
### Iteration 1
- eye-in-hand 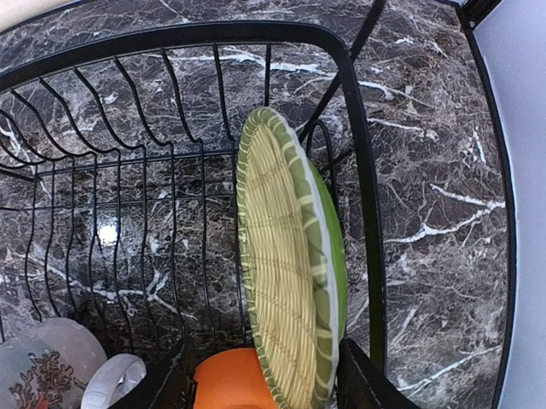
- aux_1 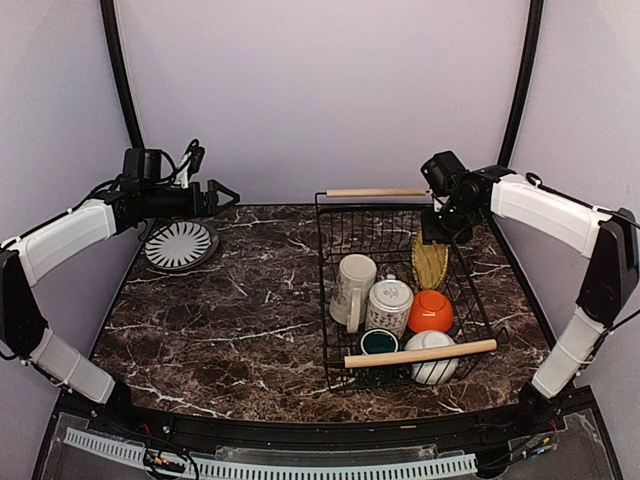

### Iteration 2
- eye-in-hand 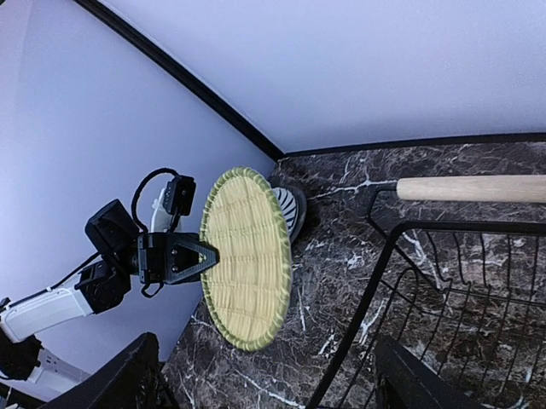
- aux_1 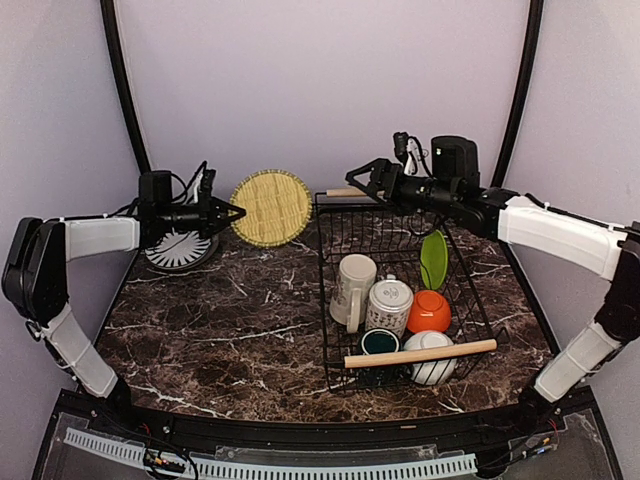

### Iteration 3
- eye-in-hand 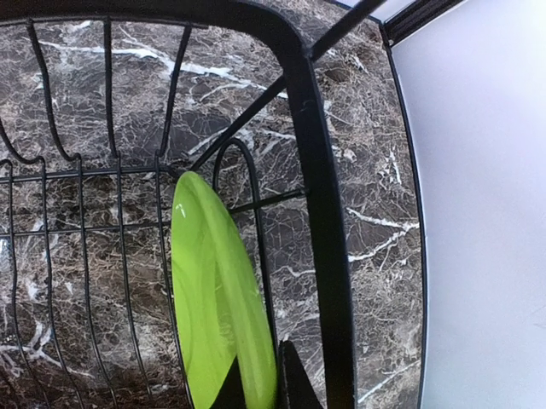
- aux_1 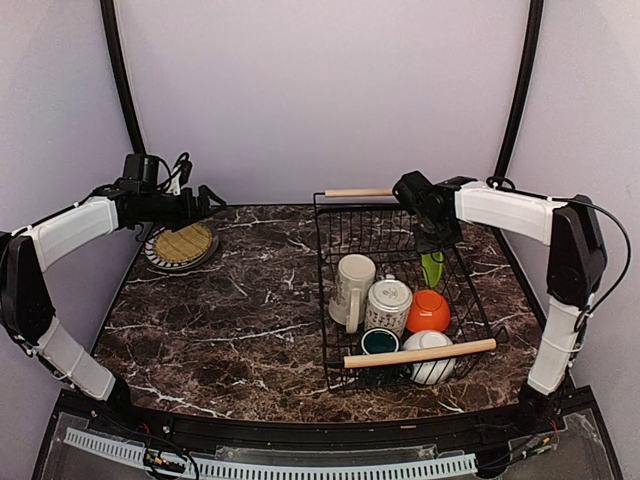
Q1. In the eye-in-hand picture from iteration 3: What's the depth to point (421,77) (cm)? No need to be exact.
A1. 38 cm

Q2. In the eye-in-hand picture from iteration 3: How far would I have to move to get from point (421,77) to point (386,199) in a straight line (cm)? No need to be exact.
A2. 23 cm

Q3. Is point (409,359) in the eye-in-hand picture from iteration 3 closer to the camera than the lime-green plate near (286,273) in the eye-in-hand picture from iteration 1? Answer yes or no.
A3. no

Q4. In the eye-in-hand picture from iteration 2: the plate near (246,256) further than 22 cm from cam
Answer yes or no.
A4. yes

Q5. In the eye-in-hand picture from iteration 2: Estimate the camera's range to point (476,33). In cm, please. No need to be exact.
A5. 26 cm

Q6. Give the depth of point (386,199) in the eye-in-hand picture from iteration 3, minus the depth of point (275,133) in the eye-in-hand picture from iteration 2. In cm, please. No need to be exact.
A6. -51 cm

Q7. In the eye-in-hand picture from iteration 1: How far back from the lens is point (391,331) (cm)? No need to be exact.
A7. 25 cm

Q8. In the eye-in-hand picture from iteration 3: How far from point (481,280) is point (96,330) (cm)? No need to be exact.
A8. 41 cm

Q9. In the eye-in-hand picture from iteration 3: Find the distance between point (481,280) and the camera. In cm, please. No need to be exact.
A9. 29 cm

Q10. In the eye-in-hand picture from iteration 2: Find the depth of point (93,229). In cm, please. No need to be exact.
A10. 37 cm

